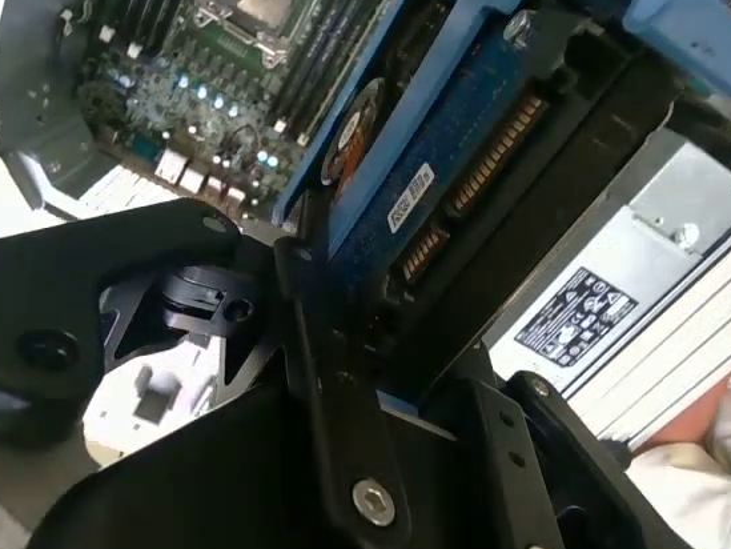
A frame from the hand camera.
Q: dist pixel 338,69 to pixel 589,388?
(A) 29 cm
(B) 61 cm
(C) 14 cm
A: (A) 29 cm
Q: Can you tell how far pixel 527,117 is from the camera?
(A) 9 cm
(B) 14 cm
A: (A) 9 cm
Q: Tell me the distance from the viewpoint to pixel 169,380.
(A) 8 cm
(B) 30 cm
(C) 16 cm
(D) 56 cm
A: (D) 56 cm
Q: Depth of pixel 360,387 from the viewer?
(A) 3 cm
(B) 15 cm
(C) 8 cm
(D) 5 cm
A: (C) 8 cm
Q: Is pixel 338,69 nearer the camera than pixel 659,28, or is it the reverse?
(A) pixel 338,69
(B) pixel 659,28
A: (B) pixel 659,28
Q: So how far is pixel 659,28 from pixel 193,69?
(A) 38 cm
(B) 13 cm
(C) 22 cm
A: (A) 38 cm
Q: How far is pixel 589,388 from where the picture was taken?
(A) 37 cm
(B) 13 cm
(C) 22 cm
A: (A) 37 cm
Q: Need depth of pixel 193,69 from the camera.
(A) 10 cm
(B) 5 cm
(C) 20 cm
(D) 39 cm
A: (D) 39 cm
